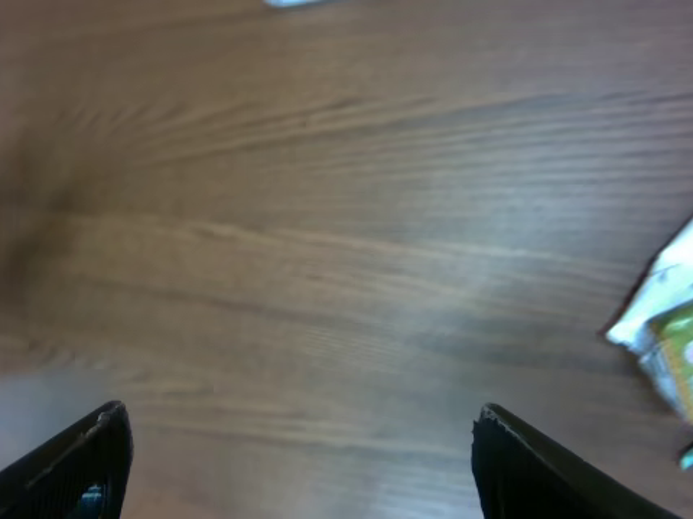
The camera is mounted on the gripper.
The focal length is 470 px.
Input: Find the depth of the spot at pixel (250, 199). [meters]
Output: Around 0.443 meters
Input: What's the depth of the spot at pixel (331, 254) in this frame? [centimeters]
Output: Around 41.7 centimeters
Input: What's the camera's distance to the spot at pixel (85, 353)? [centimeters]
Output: Around 50.3 centimeters
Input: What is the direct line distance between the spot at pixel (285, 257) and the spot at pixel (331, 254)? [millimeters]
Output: Around 45 millimeters
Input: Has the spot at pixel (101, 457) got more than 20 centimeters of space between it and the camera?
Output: No
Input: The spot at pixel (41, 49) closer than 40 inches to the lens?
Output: Yes
